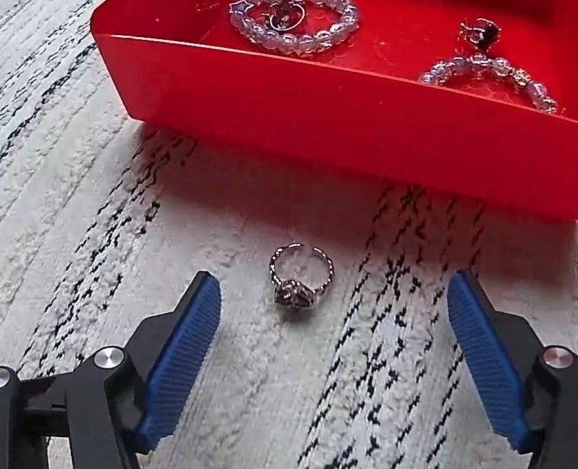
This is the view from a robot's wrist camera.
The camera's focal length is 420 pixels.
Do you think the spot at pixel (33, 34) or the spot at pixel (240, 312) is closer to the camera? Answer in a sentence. When the spot at pixel (33, 34) and the spot at pixel (240, 312) are compared by distance to the camera, the closer is the spot at pixel (240, 312).
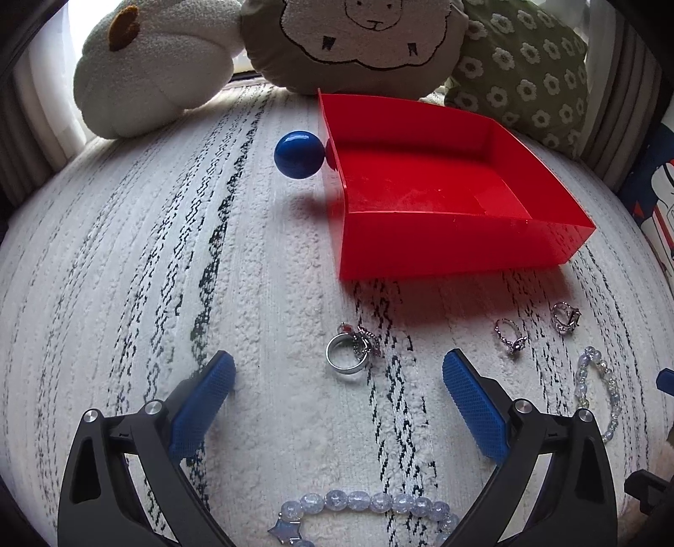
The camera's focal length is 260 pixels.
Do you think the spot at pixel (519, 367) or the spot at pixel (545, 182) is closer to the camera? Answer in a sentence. When the spot at pixel (519, 367) and the spot at pixel (545, 182) are compared by distance to the camera, the closer is the spot at pixel (519, 367).
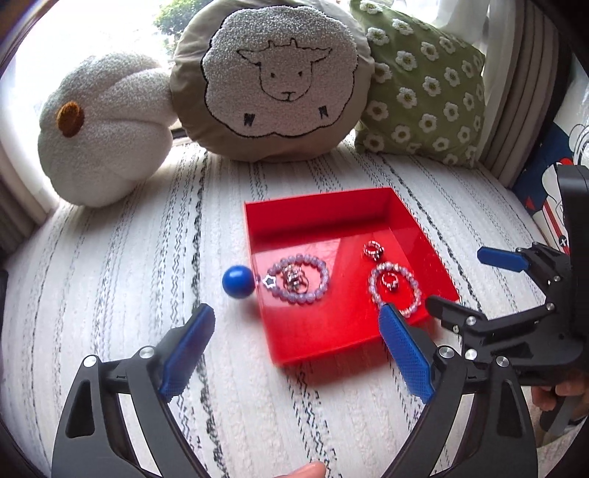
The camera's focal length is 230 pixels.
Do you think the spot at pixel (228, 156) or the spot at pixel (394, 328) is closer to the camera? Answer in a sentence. When the spot at pixel (228, 156) and the spot at pixel (394, 328) are compared by distance to the camera, the closer is the spot at pixel (394, 328).
